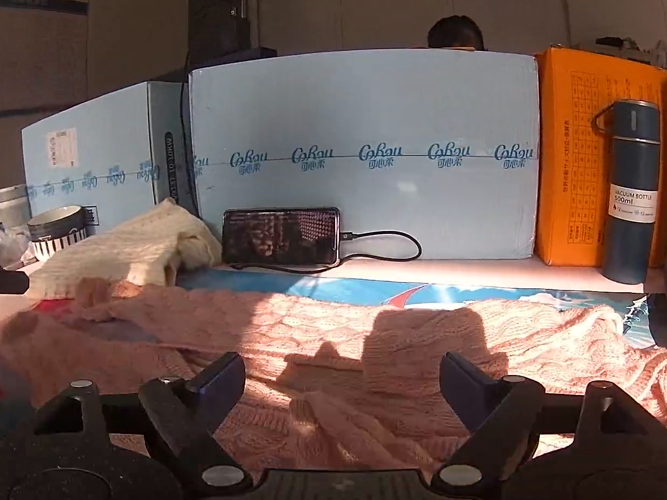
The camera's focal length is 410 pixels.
If the gripper drifted off the phone and ended up over the dark blue vacuum bottle at 635,132, which way did it drift, right or left?
Answer: Right.
Facing the camera, which way do I nudge the dark blue vacuum bottle at 635,132 so it gets nearer the phone, my right or left?
Answer: Right.
To touch the phone, would the camera have to travel farther than the dark blue vacuum bottle at 635,132 is from it?
Answer: Yes.
Starting at the middle of the photo, does the path to the orange box at 581,83 head away from or towards the left border?
Answer: Away from.
Using a heat-style depth colormap where near is light and far is dark, would the dark blue vacuum bottle at 635,132 or the phone be the darker patch? Answer the dark blue vacuum bottle at 635,132 or the phone.
Answer: The phone.
